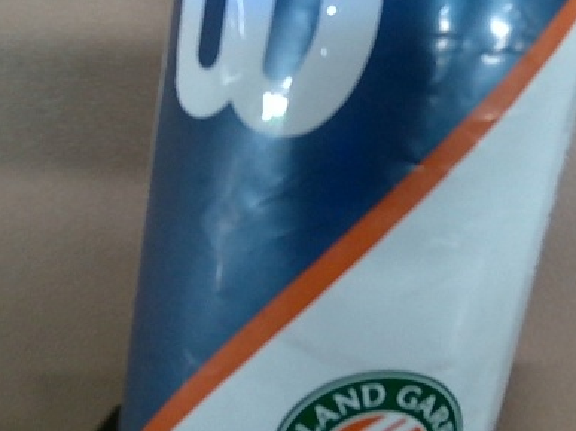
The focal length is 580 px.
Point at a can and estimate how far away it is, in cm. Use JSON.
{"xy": [392, 8], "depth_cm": 7.0}
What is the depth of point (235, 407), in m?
0.082
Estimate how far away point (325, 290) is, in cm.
7.7
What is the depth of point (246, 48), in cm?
7.4
